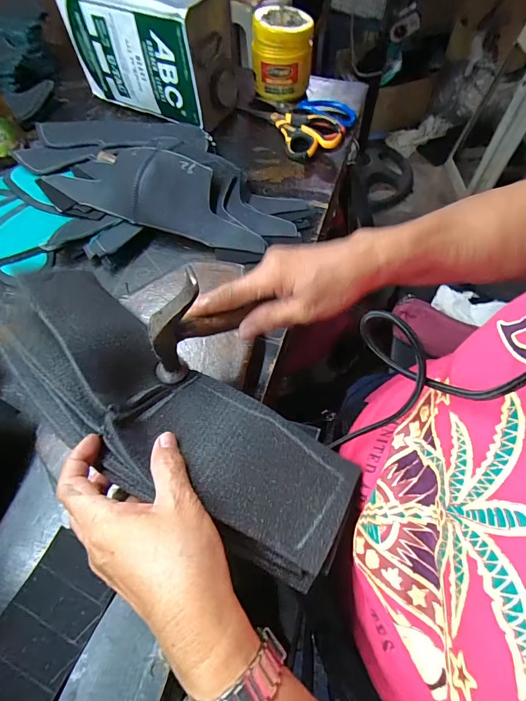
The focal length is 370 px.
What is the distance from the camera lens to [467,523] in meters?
0.18

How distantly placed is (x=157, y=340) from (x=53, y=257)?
0.28 m

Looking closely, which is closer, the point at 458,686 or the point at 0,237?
the point at 458,686

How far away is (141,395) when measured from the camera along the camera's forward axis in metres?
0.31

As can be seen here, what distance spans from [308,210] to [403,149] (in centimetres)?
147.5

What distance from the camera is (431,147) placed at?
1634 mm

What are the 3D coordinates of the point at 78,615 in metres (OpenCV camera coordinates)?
(-0.136, 0.196, 0.277)

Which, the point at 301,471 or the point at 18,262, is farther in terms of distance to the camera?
the point at 18,262

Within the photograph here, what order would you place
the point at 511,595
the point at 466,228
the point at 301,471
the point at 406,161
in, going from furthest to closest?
the point at 406,161
the point at 466,228
the point at 301,471
the point at 511,595

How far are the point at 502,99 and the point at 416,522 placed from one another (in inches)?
71.12

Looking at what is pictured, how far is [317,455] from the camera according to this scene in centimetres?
27.4

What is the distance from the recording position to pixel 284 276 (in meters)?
0.28

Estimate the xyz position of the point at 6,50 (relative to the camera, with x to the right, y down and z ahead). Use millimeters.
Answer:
(-444, -519, 640)

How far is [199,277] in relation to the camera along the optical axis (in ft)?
1.36

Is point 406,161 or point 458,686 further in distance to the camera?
point 406,161

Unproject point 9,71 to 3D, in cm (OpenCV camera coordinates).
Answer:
(-43.5, -47.9, 63.6)

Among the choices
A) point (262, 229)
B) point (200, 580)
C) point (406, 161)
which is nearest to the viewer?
point (200, 580)

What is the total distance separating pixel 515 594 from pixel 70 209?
22.36 inches

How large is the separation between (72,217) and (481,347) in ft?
1.62

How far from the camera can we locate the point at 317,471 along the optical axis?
0.27 m

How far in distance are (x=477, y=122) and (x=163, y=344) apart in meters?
1.74

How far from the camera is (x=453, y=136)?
62.82 inches

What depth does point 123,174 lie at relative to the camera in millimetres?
467
